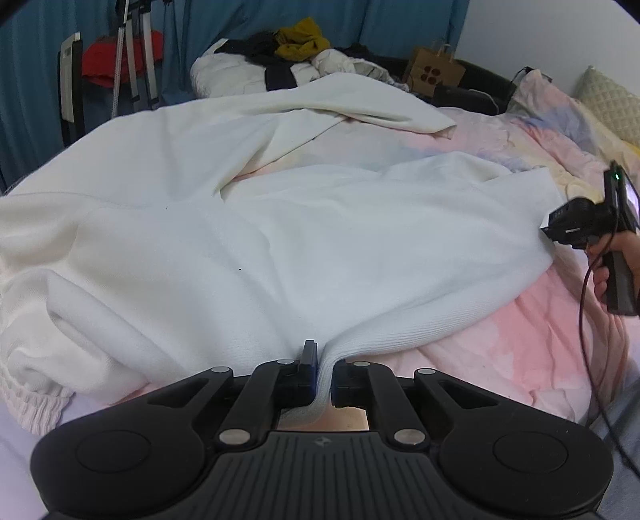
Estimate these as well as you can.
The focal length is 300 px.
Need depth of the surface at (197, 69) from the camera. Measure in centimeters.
Close to 88.6 cm.

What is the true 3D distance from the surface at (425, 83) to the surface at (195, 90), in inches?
Estimated: 49.6 in.

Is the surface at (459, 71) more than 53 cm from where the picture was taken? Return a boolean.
true

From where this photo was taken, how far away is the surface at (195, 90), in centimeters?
Roughly 89.8 cm from the viewpoint.

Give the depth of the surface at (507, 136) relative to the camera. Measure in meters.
It's about 0.642 m away.

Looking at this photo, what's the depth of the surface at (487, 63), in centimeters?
About 129.9 cm from the camera.

